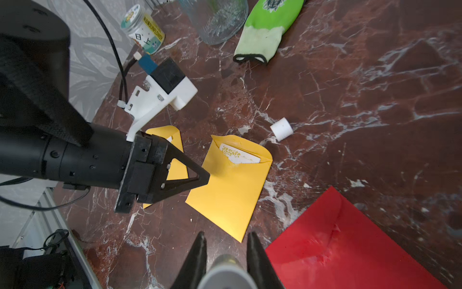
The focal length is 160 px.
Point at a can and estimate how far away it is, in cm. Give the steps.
Pixel: (138, 24)
Edges: (133, 39), (153, 19)
Apparent size = √((153 - 133)² + (39 - 19)²) = 28 px
Actual size ≈ 7.6 cm
Depth = focal length × actual size / apparent size = 160 × 7.6 / 28 = 43.4 cm
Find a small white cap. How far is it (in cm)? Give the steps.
Pixel: (281, 128)
Edges: (274, 134), (289, 124)
Apparent size = √((289 - 274)² + (134 - 124)²) = 18 px
Actual size ≈ 2.3 cm
Depth = focal length × actual size / apparent size = 160 × 2.3 / 18 = 20.4 cm
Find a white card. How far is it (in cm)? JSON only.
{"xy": [238, 155], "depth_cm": 25.1}
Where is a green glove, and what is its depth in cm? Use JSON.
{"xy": [273, 15], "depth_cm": 30.3}
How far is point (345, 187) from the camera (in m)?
0.184
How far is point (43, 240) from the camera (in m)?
0.431
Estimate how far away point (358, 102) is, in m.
0.205
